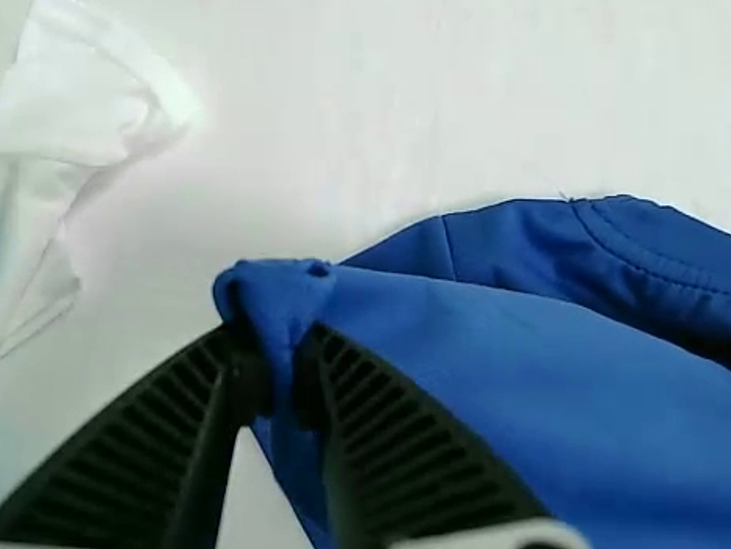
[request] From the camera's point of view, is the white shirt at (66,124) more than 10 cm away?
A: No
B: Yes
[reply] B
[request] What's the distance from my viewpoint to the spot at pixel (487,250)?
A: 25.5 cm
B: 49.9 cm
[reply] A
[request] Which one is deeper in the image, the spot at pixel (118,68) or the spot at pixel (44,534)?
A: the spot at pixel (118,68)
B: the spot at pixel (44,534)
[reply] A
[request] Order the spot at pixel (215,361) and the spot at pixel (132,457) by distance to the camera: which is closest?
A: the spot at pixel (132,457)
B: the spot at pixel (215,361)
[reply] A
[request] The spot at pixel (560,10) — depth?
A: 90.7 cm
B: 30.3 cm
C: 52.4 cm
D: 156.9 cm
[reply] B
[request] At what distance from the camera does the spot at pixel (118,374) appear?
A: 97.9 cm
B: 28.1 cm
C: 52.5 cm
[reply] B
